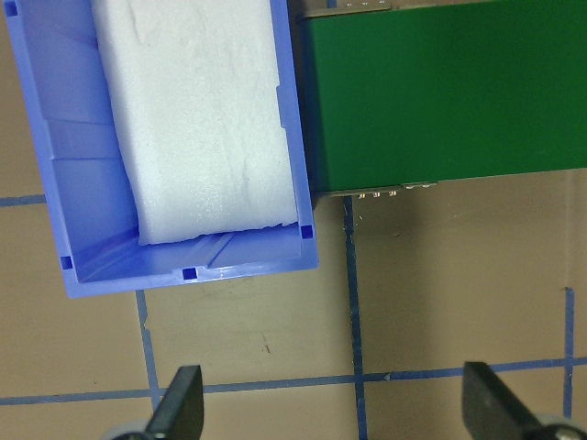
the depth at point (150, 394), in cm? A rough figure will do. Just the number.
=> 49
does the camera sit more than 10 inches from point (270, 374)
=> yep
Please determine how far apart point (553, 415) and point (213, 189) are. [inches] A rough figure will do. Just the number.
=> 18
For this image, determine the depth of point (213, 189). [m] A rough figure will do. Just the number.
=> 0.41
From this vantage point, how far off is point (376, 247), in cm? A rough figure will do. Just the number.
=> 46
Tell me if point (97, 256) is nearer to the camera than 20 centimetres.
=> nope
